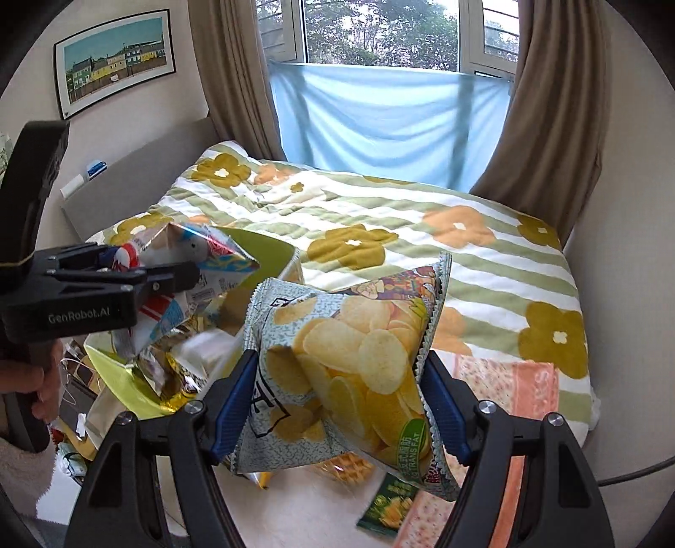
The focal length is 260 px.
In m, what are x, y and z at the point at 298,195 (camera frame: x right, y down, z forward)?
(-0.169, -0.393, 1.045)

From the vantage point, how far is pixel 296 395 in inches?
3.79

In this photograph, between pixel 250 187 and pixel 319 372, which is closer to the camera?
pixel 319 372

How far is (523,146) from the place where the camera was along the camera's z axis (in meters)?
0.833

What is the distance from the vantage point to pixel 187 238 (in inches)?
5.98

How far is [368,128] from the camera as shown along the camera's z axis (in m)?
1.242

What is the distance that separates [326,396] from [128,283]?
0.109 meters

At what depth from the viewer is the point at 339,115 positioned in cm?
123.3

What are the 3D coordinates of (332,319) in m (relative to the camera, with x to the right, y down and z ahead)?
(-0.002, 0.012, 0.100)

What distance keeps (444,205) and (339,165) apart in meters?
0.775

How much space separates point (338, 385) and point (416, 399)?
28mm

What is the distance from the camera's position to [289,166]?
4.220 ft

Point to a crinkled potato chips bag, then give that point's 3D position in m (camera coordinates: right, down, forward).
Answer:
(349, 358), at (0.004, 0.024, 0.087)

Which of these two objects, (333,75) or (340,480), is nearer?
(340,480)

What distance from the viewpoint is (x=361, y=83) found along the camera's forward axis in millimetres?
1061

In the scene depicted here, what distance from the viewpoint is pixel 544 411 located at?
0.801ft

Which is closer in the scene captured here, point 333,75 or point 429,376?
point 429,376

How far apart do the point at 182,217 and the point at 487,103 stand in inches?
60.98
